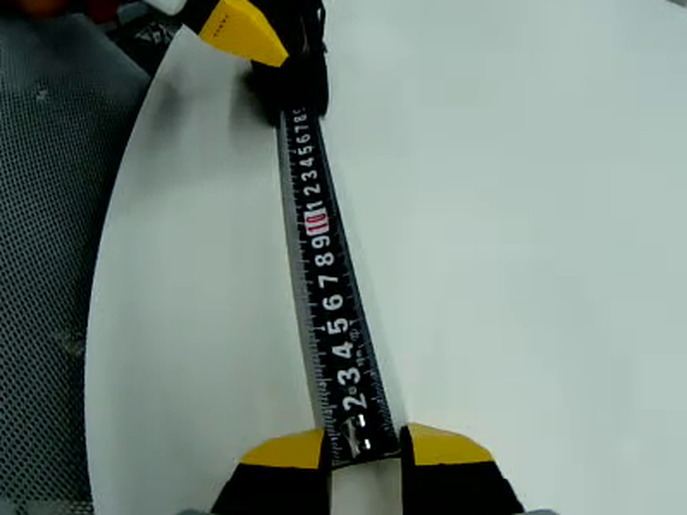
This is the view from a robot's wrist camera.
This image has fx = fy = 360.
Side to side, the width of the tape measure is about 2.5 centimeters.
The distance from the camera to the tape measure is 12.6 centimeters.
